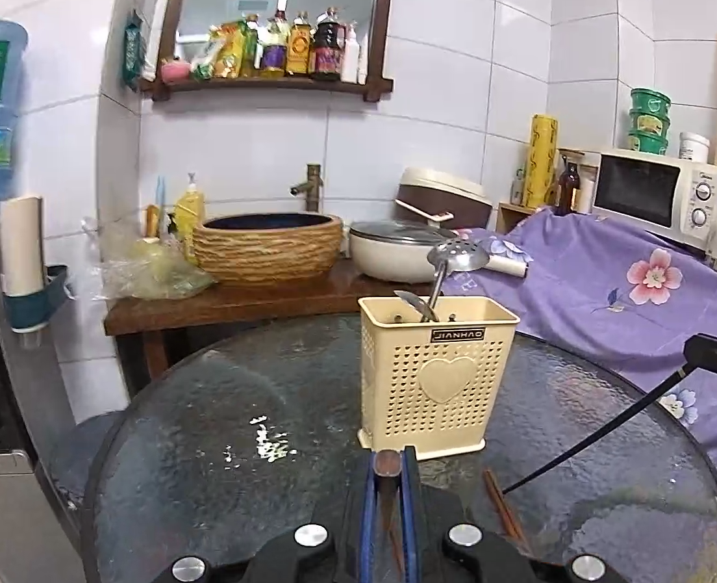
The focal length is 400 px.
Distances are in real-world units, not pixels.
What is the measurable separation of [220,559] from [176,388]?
0.294 meters

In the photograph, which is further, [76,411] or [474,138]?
[474,138]

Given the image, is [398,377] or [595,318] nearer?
[398,377]

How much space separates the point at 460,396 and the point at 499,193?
4.315 feet

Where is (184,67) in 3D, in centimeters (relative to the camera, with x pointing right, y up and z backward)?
(-50.8, 66.5, -94.6)

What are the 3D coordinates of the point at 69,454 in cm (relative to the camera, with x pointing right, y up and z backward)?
(-66.7, -32.8, -66.8)

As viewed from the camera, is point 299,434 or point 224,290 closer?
point 299,434

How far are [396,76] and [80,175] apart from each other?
1.023m

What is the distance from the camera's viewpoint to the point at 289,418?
1.491ft

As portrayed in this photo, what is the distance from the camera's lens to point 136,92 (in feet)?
3.023

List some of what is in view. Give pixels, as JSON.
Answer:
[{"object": "black chopstick", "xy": [589, 440]}, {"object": "round glass table", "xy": [210, 490]}]

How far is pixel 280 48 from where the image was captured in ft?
3.340

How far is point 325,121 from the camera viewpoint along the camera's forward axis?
122.1cm

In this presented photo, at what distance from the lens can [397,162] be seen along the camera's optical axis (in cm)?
133.7

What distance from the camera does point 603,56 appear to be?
43.27 inches

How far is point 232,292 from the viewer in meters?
0.893

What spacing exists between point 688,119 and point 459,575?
5.544 ft

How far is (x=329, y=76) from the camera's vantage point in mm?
1070
